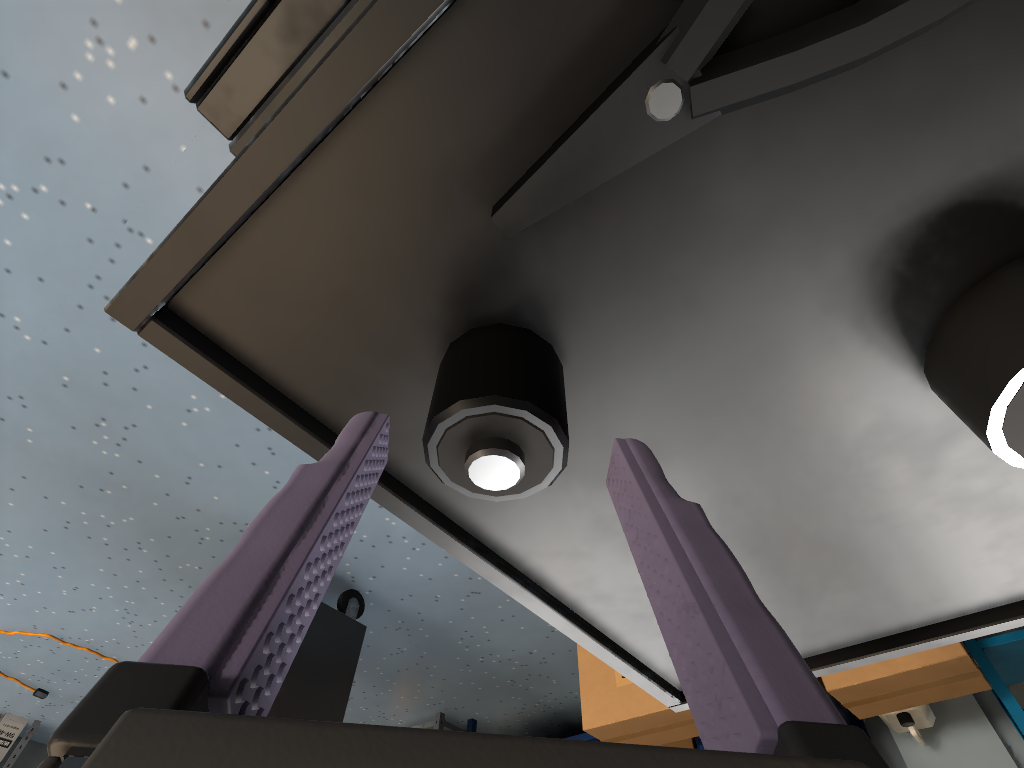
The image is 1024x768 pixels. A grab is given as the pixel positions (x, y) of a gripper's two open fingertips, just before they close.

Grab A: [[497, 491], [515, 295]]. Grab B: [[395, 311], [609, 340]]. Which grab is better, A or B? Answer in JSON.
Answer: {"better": "A", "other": "slips"}

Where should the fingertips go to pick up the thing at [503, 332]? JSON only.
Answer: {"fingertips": [[401, 400], [592, 415]]}

